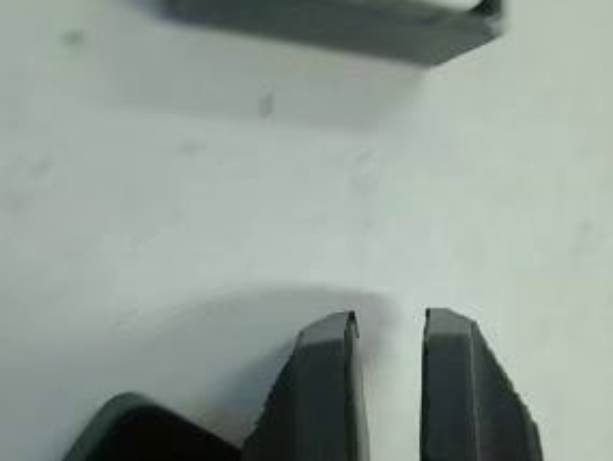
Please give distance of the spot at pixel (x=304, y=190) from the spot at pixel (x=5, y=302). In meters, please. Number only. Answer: 0.049
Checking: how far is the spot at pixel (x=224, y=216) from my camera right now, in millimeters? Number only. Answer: 109
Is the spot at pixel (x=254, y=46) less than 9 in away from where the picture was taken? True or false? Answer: true
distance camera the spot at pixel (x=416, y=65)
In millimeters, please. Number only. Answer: 126
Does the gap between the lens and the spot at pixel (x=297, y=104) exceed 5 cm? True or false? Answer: true
